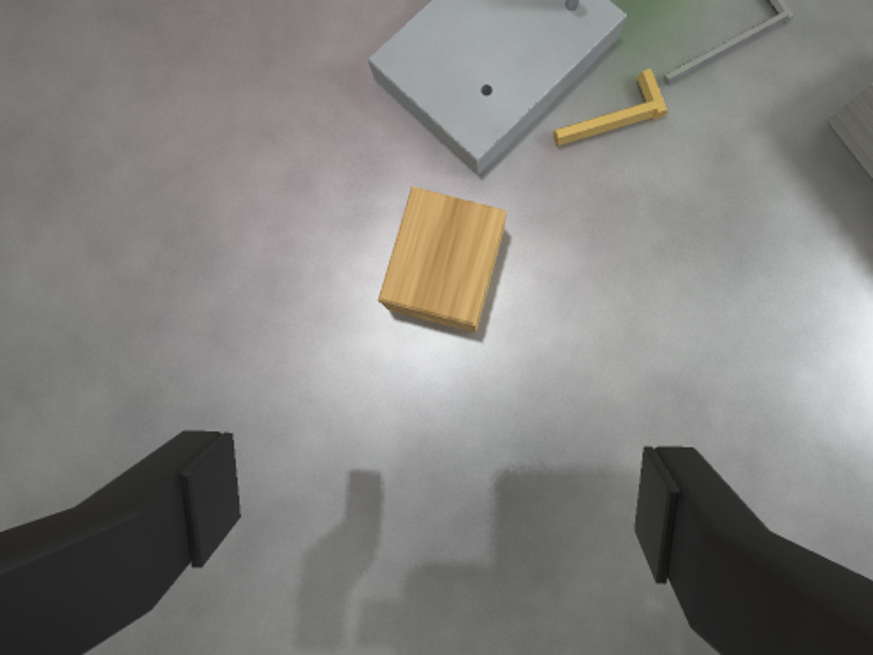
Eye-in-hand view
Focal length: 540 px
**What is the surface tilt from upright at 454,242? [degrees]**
90°.

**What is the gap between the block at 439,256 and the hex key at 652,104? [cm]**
4.3 cm.

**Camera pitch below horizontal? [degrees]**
81°.

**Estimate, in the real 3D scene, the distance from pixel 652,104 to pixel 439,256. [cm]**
11.4 cm.

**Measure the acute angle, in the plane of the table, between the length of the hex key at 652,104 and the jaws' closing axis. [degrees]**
19°.

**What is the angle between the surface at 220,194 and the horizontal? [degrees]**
0°.

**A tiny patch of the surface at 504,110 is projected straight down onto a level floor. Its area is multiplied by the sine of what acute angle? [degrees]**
90°.

